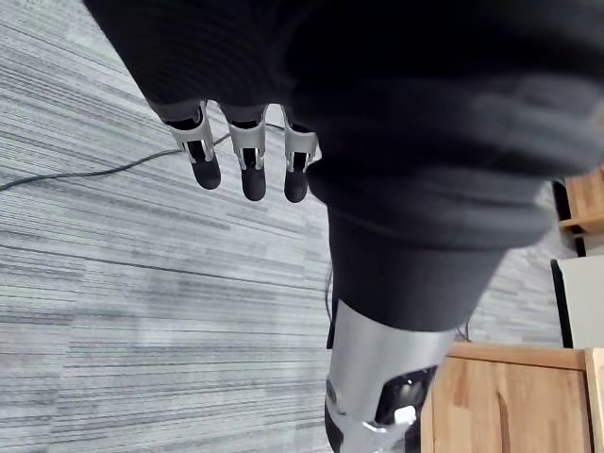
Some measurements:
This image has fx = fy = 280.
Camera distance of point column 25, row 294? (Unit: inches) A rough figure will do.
17 inches.

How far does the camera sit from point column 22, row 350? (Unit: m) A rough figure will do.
0.42 metres.

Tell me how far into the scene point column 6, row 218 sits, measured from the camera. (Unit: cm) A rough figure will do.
44 centimetres.

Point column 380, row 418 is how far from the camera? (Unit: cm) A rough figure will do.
8 centimetres.

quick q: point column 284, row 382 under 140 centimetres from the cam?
Yes.

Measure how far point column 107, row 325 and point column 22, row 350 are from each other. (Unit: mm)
109 millimetres.

